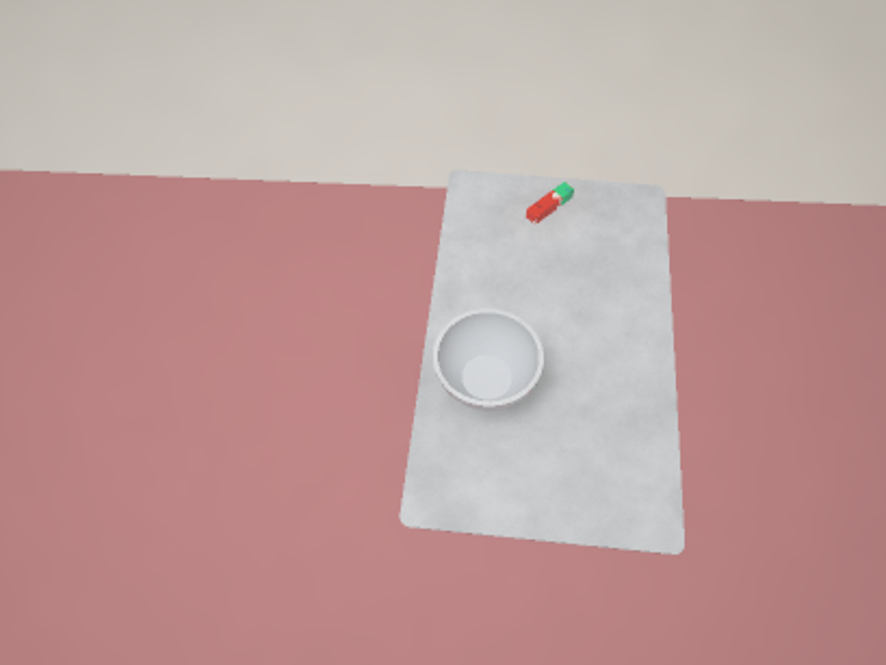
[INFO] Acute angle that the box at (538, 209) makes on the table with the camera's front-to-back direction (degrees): 50
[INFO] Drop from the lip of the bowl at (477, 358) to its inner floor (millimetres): 43
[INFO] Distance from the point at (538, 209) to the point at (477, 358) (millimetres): 202
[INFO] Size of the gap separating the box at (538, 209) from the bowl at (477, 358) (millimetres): 158
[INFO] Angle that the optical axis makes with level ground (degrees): 59
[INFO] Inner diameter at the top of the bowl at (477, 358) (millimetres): 97
